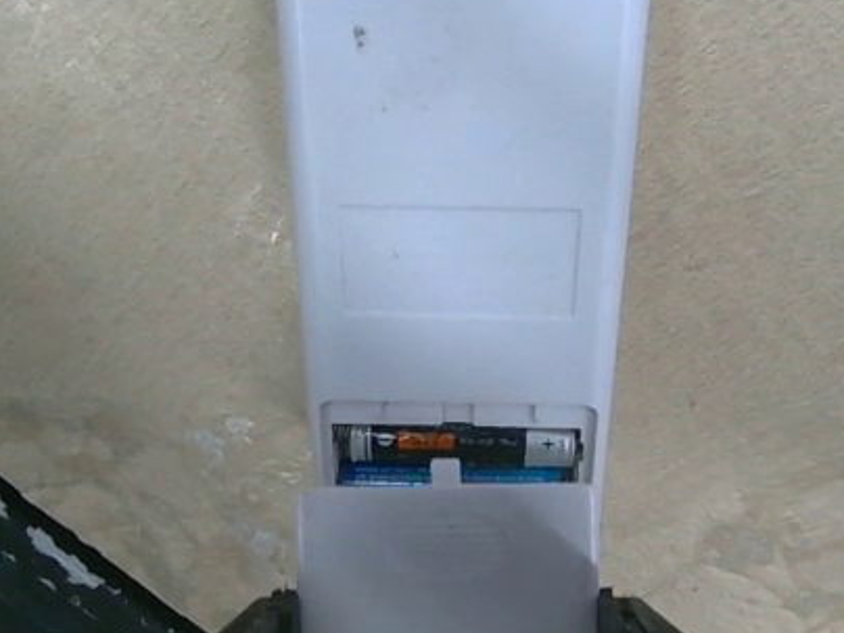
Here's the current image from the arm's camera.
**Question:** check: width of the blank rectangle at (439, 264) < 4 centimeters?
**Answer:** Yes

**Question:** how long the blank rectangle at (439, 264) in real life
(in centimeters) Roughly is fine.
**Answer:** 4 centimeters

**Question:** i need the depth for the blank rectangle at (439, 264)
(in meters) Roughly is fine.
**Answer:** 0.15 meters

